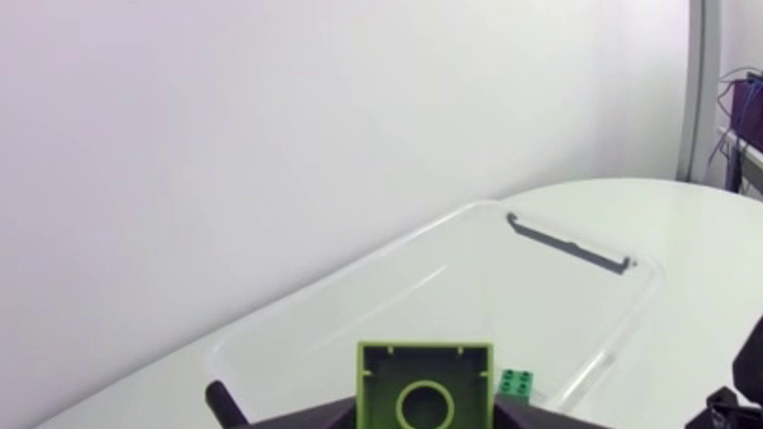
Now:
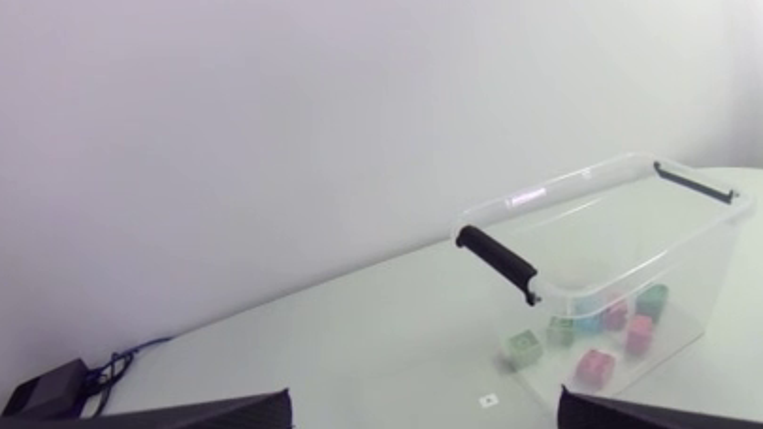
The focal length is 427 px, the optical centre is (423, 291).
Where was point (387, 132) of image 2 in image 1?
[161, 190]
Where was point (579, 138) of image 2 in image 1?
[411, 166]
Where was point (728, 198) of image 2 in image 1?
[621, 268]
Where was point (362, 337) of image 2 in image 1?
out of view
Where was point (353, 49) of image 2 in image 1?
[114, 85]
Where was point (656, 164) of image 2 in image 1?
[510, 217]
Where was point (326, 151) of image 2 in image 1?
[92, 223]
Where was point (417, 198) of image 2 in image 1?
[209, 267]
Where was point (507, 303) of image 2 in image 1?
hidden
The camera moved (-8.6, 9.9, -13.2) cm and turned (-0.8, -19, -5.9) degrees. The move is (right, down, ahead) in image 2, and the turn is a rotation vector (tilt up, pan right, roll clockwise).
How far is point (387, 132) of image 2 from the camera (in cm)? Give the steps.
Match in image 1: (161, 190)
Lens distortion: too large to triangulate
Estimated depth ~ 64.7 cm
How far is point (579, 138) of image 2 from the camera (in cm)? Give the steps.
Match in image 1: (411, 166)
Lens distortion: too large to triangulate
Estimated depth ~ 74.4 cm
